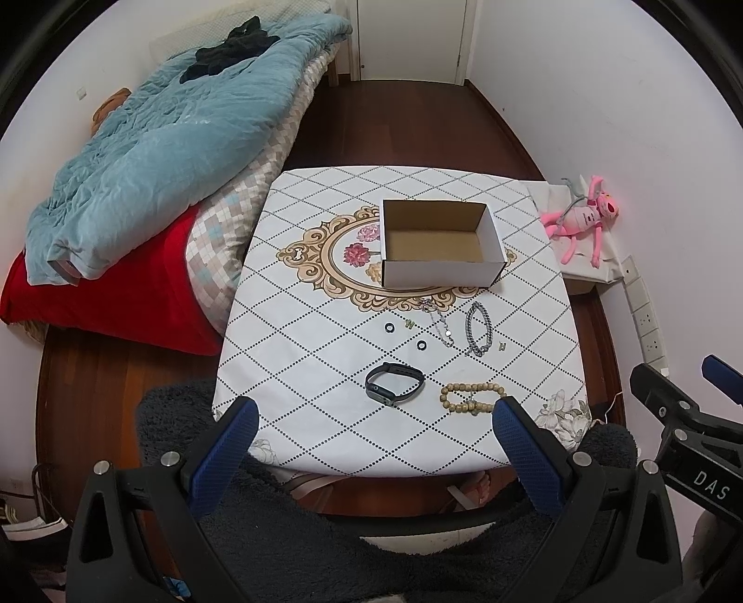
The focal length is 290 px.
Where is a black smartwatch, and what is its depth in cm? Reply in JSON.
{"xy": [375, 392], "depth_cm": 36.1}
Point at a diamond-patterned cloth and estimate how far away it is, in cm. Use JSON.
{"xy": [310, 312], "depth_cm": 41.8}
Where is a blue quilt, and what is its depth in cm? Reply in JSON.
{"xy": [176, 141], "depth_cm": 38.8}
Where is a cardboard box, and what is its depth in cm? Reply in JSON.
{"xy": [434, 243], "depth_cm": 46.6}
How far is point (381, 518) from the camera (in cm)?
32.9
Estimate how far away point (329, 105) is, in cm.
153.1
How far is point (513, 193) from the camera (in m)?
0.532
